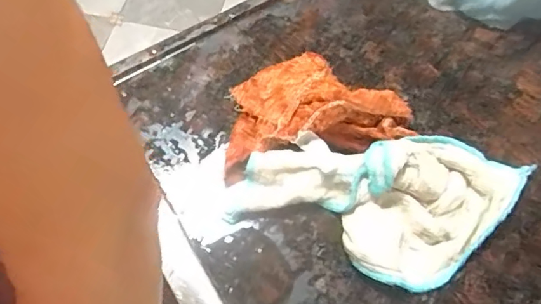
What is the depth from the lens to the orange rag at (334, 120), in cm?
38.0
